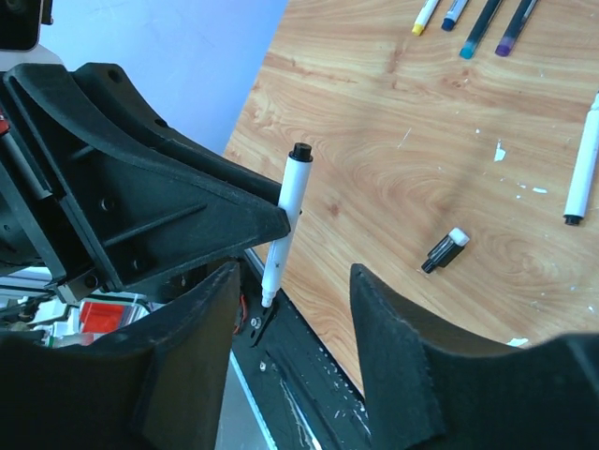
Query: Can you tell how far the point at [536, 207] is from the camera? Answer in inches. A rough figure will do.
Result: Roughly 9 inches from the viewpoint.
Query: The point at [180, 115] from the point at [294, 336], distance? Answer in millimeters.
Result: It's about 471 millimeters.
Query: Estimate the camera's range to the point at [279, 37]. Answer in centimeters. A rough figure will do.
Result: I'd say 60 centimeters.
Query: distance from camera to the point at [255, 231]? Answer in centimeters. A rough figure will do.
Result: Roughly 15 centimeters from the viewpoint.
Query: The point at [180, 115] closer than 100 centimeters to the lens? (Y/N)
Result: Y
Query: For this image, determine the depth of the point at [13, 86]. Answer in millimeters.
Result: It's roughly 138 millimeters from the lens.
